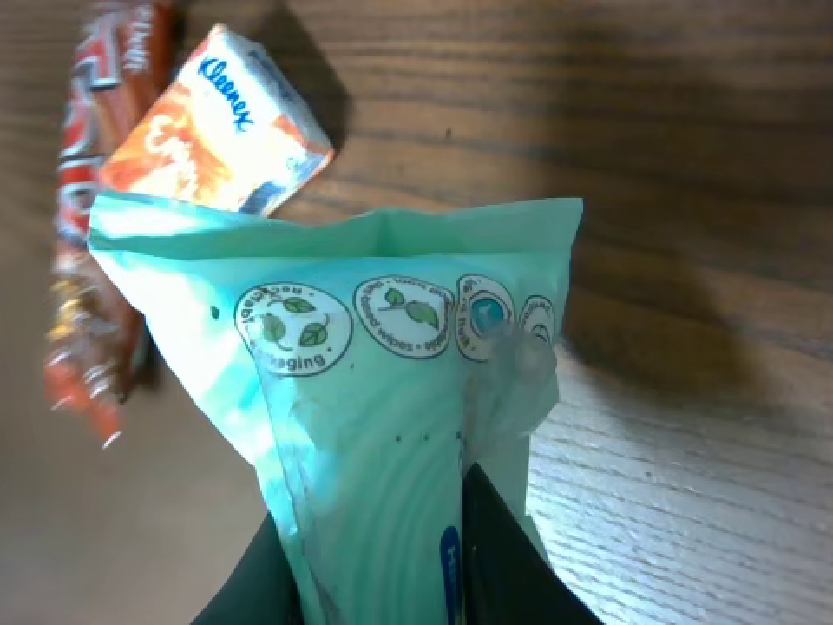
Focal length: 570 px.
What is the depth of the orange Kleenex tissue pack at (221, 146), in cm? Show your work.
True span ≈ 5.3 cm
Edge pixels: (159, 97), (286, 197)
Span in pixels = √((286 − 159)² + (197 − 97)²) = 162 px
Depth = focal length × true span / span in pixels = 570 × 5.3 / 162 = 18.6 cm
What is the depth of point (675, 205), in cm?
14.3
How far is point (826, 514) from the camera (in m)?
0.132
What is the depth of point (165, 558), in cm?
24.6
